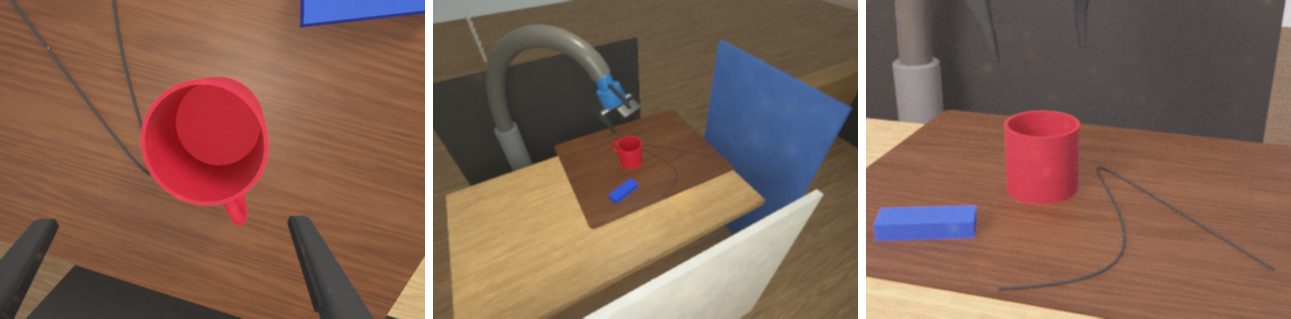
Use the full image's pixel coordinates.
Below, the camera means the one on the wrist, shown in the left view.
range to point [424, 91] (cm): 22
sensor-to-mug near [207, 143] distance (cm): 26
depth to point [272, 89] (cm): 24
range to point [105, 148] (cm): 28
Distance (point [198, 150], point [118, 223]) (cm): 13
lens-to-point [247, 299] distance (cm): 32
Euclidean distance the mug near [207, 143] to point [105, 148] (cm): 11
